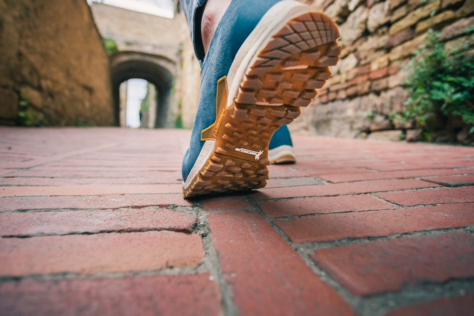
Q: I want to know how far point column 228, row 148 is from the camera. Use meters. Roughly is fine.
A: Roughly 0.31 metres
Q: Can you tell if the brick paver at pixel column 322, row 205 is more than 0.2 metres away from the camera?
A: Yes
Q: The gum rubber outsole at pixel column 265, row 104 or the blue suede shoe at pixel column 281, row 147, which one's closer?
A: The gum rubber outsole
